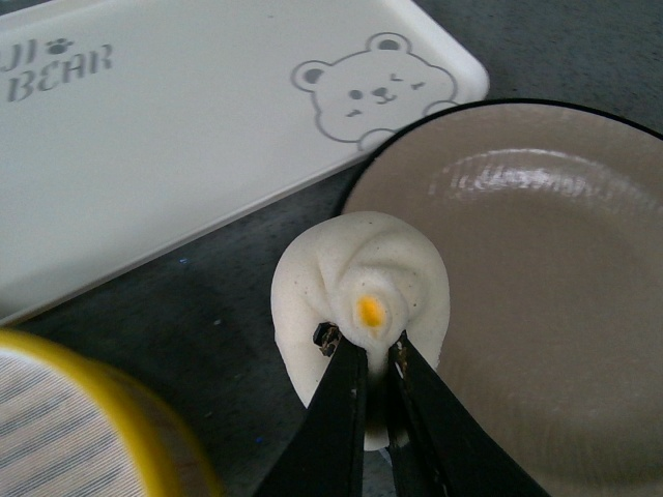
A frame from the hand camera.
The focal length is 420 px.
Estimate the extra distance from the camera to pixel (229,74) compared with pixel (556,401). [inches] 5.2
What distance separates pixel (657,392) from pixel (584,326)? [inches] 1.6
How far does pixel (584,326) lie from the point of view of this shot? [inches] 8.0
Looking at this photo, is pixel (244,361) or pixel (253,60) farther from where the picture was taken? pixel (253,60)
